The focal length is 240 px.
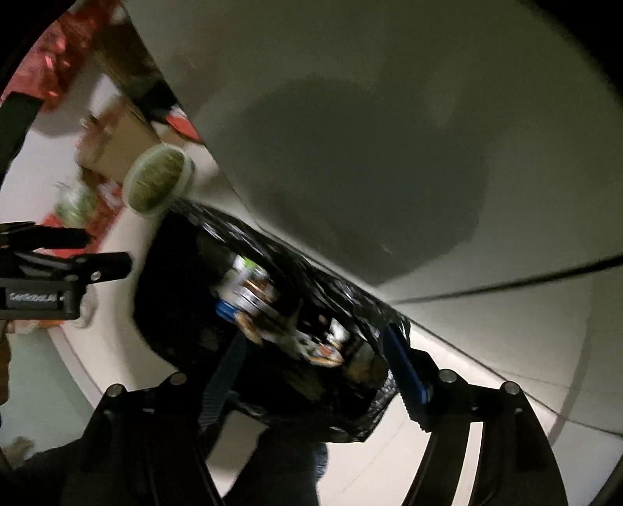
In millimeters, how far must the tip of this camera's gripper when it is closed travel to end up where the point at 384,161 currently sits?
115

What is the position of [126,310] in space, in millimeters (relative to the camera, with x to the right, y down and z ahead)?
(-673, 144, 655)

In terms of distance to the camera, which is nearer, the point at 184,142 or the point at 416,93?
the point at 416,93

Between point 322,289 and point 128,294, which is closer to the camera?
point 322,289

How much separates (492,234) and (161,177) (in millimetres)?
927

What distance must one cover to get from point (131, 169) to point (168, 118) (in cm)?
25.3

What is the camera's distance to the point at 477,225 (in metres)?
0.13

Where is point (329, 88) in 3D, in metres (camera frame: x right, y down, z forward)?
(0.008, -0.097, 0.100)

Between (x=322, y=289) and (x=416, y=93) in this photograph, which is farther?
(x=322, y=289)

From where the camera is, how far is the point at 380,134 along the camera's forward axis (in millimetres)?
116

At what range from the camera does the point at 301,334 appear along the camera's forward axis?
55.0 centimetres

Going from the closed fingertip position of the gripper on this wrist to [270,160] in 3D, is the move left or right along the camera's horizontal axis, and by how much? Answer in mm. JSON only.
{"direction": "left", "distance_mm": 48}

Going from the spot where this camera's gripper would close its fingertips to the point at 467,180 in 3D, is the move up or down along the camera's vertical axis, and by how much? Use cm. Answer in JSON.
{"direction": "up", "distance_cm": 8.5}

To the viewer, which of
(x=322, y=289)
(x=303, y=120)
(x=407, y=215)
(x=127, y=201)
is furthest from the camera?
(x=127, y=201)

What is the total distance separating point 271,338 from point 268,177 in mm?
391

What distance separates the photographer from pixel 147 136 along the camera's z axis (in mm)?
652

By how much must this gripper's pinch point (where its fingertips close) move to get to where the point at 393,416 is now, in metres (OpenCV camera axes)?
(0.230, 0.391, 0.453)

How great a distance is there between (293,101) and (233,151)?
0.542 feet

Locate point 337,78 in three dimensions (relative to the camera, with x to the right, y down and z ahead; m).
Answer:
(0.012, -0.096, 0.091)

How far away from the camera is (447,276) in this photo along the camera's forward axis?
0.23 m

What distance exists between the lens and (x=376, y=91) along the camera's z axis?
3.42 inches

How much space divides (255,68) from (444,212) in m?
0.16

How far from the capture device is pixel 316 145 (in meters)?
0.16

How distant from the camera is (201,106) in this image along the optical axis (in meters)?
0.18

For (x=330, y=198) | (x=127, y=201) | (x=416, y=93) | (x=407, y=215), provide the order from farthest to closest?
1. (x=127, y=201)
2. (x=330, y=198)
3. (x=407, y=215)
4. (x=416, y=93)

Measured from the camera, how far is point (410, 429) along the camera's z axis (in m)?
0.58

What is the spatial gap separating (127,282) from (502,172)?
3.178 ft
